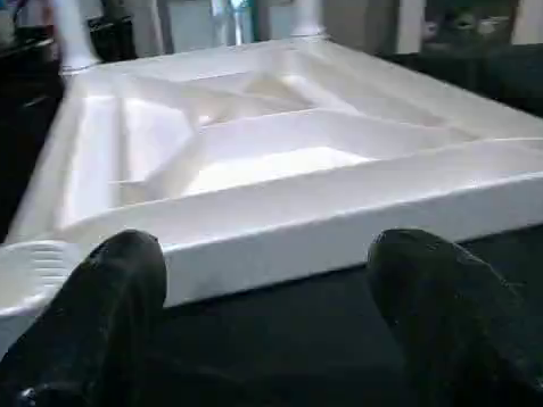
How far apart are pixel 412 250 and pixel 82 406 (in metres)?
0.063

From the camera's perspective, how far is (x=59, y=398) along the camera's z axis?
0.177 ft

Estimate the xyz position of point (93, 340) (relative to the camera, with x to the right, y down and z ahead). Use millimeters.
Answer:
(-25, 20, 62)

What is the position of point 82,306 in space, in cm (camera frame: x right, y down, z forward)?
(-2.9, 1.6, 6.8)

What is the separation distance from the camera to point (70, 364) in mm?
58

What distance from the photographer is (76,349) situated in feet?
0.197

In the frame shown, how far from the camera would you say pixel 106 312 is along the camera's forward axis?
0.067 metres

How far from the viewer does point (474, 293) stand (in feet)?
0.243

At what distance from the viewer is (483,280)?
7.7 cm

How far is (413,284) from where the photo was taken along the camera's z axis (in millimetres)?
86

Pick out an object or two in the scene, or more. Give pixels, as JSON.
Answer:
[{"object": "white tabletop", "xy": [247, 162]}]

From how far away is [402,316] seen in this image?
8.9cm
